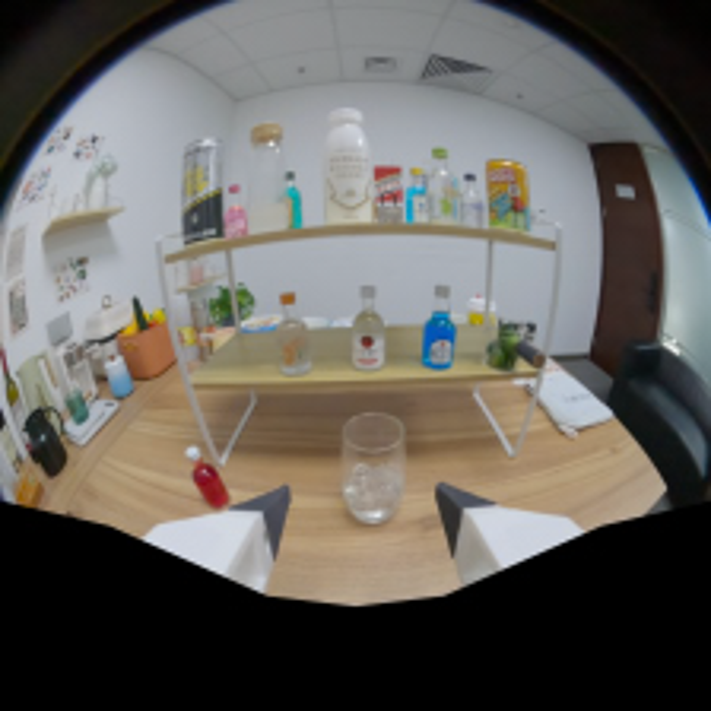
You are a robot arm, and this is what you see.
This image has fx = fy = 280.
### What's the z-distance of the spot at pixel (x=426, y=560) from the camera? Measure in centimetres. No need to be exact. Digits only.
24

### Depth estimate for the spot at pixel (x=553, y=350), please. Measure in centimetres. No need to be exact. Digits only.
226

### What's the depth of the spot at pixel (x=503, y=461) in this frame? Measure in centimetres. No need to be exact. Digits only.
37

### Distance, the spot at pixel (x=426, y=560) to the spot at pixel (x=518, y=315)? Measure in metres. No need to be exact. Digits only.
2.41

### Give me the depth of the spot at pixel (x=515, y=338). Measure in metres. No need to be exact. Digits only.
0.30

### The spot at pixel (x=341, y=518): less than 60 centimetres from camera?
yes

